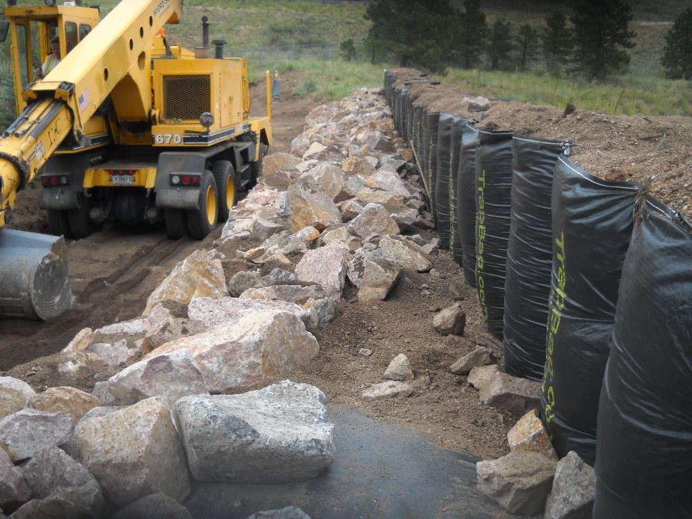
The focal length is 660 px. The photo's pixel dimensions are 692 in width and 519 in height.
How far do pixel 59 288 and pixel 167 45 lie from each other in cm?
497

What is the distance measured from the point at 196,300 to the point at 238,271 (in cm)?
152

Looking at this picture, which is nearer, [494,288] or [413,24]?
[494,288]

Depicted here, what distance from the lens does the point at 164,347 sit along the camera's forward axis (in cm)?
416

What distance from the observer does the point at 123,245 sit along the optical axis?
8945 millimetres

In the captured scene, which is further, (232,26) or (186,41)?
(232,26)

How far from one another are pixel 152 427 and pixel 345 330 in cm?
224

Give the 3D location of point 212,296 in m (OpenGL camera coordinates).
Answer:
(-1.11, -0.31, -5.50)

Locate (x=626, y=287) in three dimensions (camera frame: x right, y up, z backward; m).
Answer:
(0.87, -0.09, -2.04)

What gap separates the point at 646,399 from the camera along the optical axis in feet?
6.09

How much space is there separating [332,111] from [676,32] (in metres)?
15.6

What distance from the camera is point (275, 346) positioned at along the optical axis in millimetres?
4035

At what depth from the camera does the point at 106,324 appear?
239 inches

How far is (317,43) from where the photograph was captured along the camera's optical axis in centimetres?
4438

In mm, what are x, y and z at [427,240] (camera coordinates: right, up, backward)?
(900, 213, -7301)

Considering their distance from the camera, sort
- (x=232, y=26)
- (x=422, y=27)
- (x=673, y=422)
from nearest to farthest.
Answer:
(x=673, y=422), (x=422, y=27), (x=232, y=26)

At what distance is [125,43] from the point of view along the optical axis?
24.4 feet

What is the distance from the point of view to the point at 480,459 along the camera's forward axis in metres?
3.21

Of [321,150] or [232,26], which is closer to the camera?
[321,150]

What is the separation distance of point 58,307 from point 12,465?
3565 mm

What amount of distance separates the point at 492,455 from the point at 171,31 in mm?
41950

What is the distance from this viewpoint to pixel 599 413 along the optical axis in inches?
85.8

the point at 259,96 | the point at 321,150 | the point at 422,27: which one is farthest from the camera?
the point at 422,27
